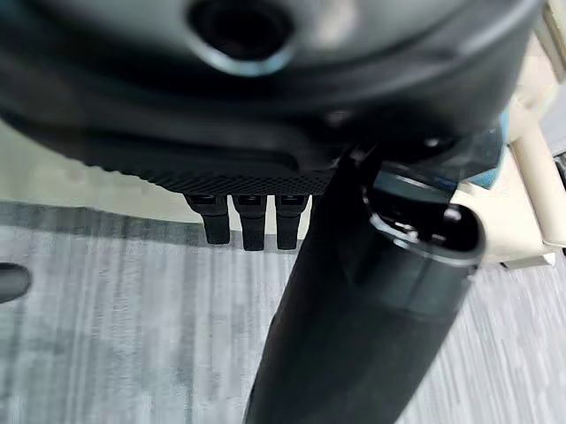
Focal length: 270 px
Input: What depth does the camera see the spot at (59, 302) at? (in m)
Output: around 0.541 m
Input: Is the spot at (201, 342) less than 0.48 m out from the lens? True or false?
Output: false
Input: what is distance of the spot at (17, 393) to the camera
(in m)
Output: around 0.478 m
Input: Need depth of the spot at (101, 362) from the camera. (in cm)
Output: around 55.4 cm
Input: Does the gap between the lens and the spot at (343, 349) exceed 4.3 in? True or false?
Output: false
